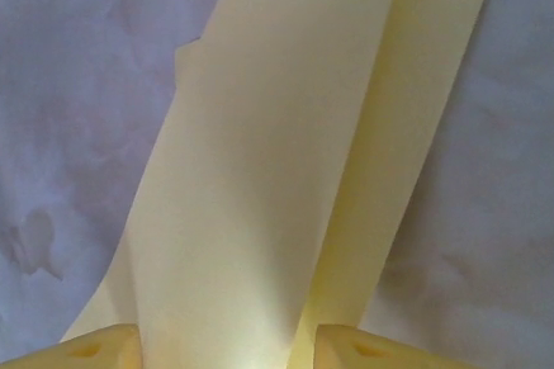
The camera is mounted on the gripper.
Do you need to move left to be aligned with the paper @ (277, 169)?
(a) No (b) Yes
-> (a)
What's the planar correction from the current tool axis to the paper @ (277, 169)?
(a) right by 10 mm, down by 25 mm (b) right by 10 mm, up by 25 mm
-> (b)
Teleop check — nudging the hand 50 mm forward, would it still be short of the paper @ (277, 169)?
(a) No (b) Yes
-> (a)
